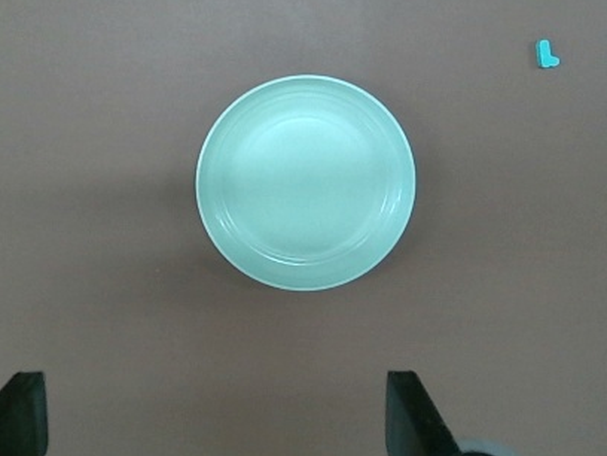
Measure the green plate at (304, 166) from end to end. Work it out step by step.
Physical span ~ 19.7 cm
Edge pixels: (197, 183), (414, 183)
Span in the image = 414 - 197 = 217 px
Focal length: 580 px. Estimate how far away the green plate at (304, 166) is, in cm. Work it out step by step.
Distance from the camera = focal length * physical span / span in the image = 580 * 19.7 / 217 = 52.7 cm
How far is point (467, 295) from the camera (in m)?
0.56
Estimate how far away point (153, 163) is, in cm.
54.4
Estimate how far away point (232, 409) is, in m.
0.58
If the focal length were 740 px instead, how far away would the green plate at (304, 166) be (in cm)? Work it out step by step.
Distance from the camera = focal length * physical span / span in the image = 740 * 19.7 / 217 = 67.2 cm
